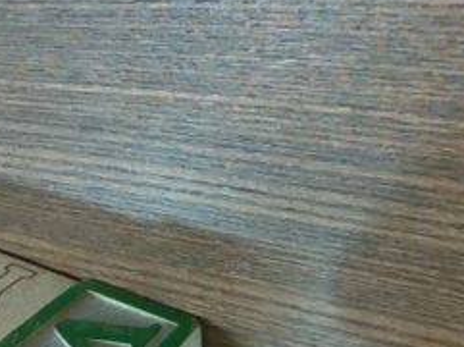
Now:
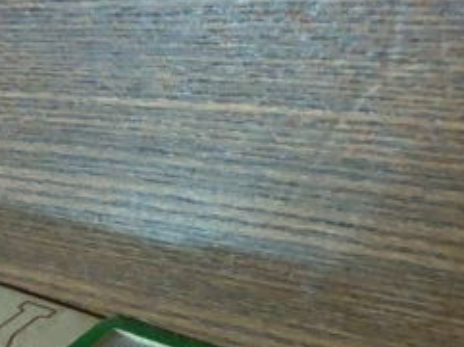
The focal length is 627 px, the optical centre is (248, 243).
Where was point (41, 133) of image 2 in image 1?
[2, 114]
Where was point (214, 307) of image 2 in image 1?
[150, 260]
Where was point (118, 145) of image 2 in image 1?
[65, 124]
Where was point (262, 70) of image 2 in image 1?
[173, 62]
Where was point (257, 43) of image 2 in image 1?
[167, 40]
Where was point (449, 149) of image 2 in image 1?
[317, 128]
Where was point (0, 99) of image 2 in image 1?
out of view
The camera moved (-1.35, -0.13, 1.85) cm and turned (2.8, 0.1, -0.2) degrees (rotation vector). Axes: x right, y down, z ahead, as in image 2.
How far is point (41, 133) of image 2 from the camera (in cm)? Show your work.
Same point in image 1: (2, 114)
Lens distortion: small
Without the rotation = (2, 114) rotated by (-2.8, -0.1, 0.2) degrees = (3, 145)
Disparity in x = 3 − 41 = -38 px
Pixels from centre = 3 − 248 = -245 px
Depth = (focal length × move right − pixels from centre × move ahead) ÷ disparity = (627 × (-1.35) − (-245) × 1.85) ÷ (-38) = (-846.45 − (-453.25)) ÷ (-38) = -393.2 ÷ (-38) = 10.3 cm
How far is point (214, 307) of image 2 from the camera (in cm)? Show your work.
Same point in image 1: (150, 260)
Lens distortion: small
Without the rotation = (150, 260) rotated by (-2.8, -0.1, 0.2) degrees = (149, 290)
Disparity in x = 149 − 214 = -65 px
Pixels from centre = 149 − 248 = -99 px
Depth = (focal length × move right − pixels from centre × move ahead) ÷ disparity = (627 × (-1.35) − (-99) × 1.85) ÷ (-65) = (-846.45 − (-183.15)) ÷ (-65) = -663.3 ÷ (-65) = 10.2 cm
